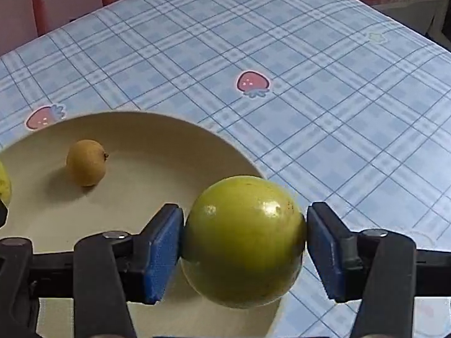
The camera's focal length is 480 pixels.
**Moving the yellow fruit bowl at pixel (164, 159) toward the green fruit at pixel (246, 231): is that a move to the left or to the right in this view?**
right

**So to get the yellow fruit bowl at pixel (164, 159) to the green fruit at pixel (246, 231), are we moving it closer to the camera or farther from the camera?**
closer

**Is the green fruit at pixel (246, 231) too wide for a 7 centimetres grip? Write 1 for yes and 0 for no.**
0

